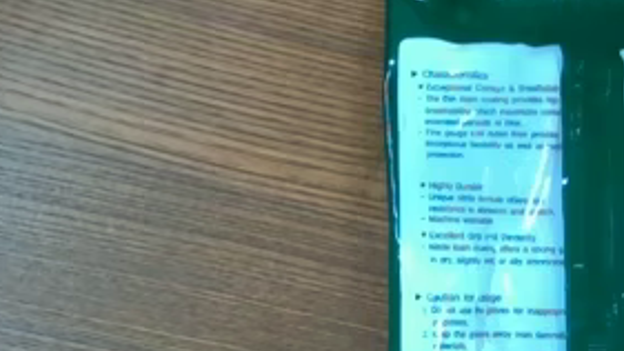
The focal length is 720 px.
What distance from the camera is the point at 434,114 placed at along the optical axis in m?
0.23

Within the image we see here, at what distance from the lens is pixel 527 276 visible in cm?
22.3

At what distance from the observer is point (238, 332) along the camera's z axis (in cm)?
23.0

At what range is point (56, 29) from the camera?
0.763 ft

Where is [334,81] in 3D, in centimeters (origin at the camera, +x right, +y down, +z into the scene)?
(0.7, -3.1, 23.9)

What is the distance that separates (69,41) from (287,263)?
0.333ft

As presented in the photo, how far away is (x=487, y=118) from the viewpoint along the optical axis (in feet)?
0.75

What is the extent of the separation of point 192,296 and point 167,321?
11 mm

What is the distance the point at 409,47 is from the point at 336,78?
0.03 metres

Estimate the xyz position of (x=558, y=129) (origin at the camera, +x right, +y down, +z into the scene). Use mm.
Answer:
(77, -15, 229)

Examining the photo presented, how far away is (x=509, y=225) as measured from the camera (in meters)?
0.22

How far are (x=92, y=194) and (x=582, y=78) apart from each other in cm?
16.1

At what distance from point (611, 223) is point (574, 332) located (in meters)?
0.04

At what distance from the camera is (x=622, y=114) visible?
230 mm

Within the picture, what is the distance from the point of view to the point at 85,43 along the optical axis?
233 mm

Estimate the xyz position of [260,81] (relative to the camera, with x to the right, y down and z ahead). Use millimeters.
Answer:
(-17, -31, 237)

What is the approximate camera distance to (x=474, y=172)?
0.23 m

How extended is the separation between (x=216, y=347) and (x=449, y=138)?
98 mm
